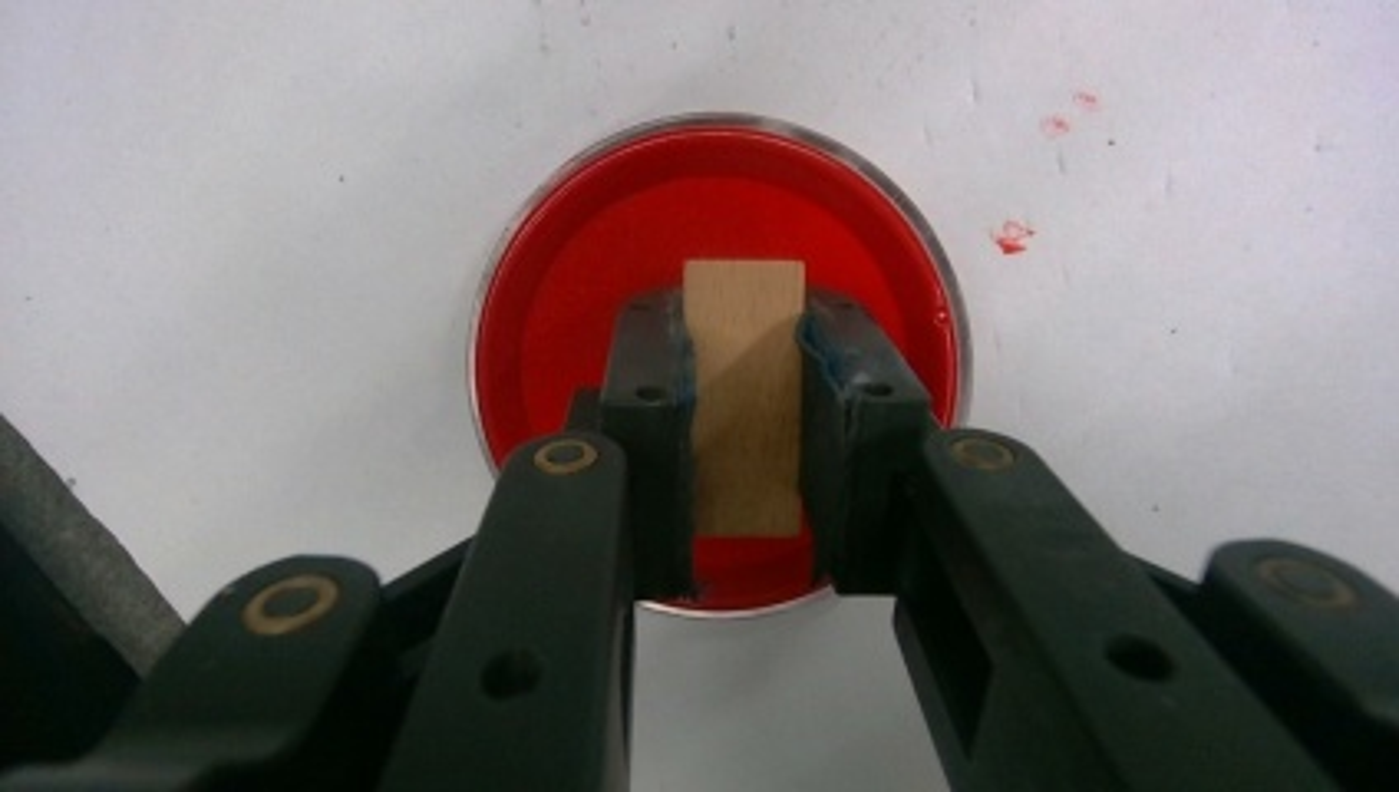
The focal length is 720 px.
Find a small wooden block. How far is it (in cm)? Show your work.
Pixel: (744, 295)
Opposite edges: (744, 262), (744, 532)
Span in the image = 532 - 262 = 270 px
True span ≈ 3.8 cm
Depth = focal length × true span / span in the image = 720 × 3.8 / 270 = 10.1 cm
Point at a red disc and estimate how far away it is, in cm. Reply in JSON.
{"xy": [701, 189], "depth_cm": 11.0}
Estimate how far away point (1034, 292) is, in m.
0.117
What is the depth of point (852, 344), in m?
0.088
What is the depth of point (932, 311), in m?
0.105
